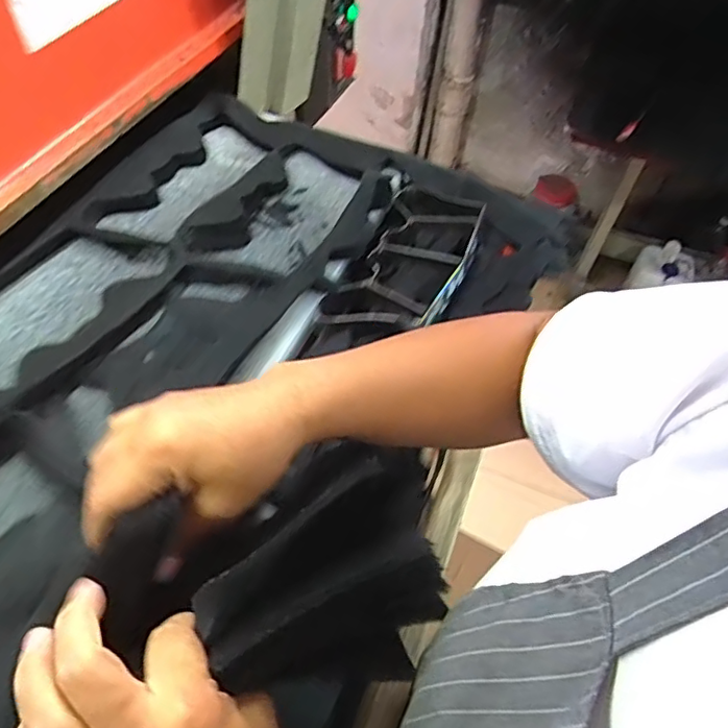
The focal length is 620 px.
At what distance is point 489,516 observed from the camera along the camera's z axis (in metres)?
1.435

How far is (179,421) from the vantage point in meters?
0.329

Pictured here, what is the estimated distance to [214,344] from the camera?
62.5 cm

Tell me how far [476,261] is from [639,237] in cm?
157.8

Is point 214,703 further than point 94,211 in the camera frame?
No

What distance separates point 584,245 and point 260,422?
222.8 centimetres

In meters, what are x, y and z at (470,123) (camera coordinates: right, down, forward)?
(0.388, -0.872, 2.239)

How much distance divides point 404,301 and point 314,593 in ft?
1.386

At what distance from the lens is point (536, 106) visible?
227.5 centimetres

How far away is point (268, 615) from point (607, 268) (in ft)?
7.362

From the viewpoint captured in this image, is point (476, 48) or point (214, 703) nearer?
point (214, 703)

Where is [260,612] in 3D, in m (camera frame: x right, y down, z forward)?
(-0.051, 0.122, 0.304)

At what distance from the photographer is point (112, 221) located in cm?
73.1

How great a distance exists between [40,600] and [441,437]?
0.320 m

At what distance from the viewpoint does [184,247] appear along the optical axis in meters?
0.701

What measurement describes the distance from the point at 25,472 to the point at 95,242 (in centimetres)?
30.4

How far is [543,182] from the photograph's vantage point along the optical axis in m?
2.082

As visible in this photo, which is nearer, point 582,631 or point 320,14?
point 582,631

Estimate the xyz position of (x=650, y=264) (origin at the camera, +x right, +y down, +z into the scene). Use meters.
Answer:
(0.943, -0.328, 2.034)

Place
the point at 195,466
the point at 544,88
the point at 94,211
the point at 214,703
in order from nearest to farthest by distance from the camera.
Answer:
the point at 214,703
the point at 195,466
the point at 94,211
the point at 544,88

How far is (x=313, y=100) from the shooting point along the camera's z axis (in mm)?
1158

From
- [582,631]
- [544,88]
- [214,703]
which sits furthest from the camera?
[544,88]

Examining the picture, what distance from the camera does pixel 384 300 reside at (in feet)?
2.250
